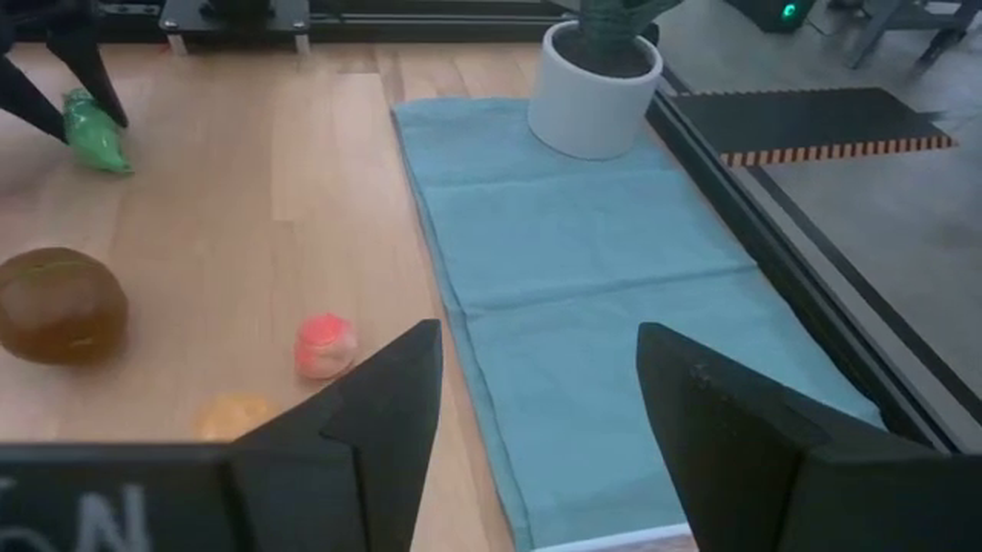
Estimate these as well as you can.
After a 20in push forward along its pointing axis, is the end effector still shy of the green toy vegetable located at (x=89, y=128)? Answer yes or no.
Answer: no
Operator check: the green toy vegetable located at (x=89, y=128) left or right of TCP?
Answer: left
